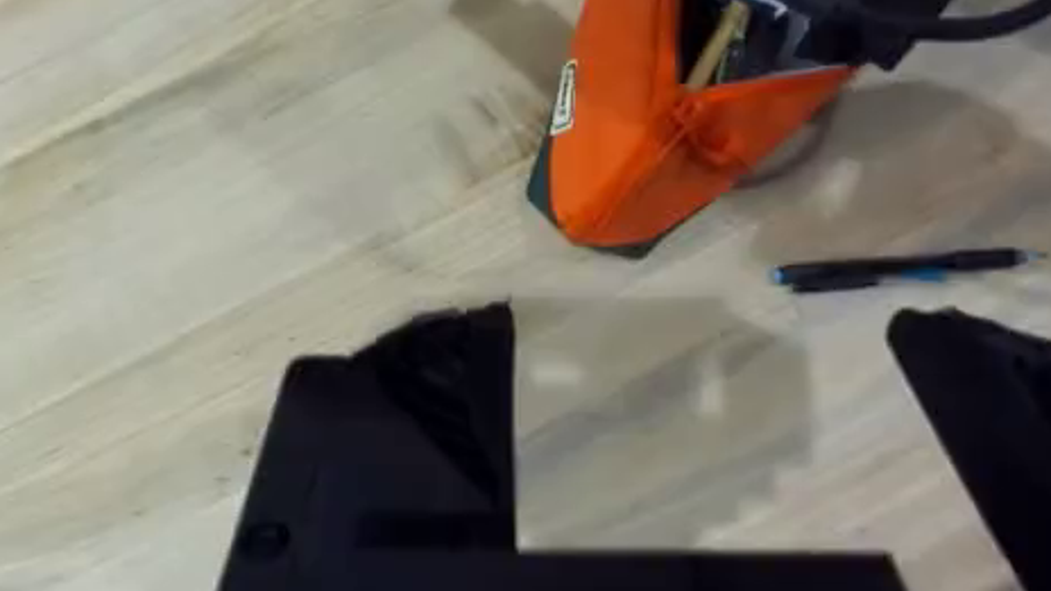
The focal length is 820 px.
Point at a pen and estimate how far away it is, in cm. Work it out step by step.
Pixel: (904, 268)
Edge pixels: (776, 280), (1026, 261)
Apparent span = √((1026 - 776)² + (280 - 261)²) = 251 px
Real span ≈ 13.7 cm
Distance from the camera = focal length · real span / apparent span = 820 · 13.7 / 251 = 44.8 cm
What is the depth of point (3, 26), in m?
0.488
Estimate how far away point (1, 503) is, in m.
0.458
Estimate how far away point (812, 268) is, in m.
0.452
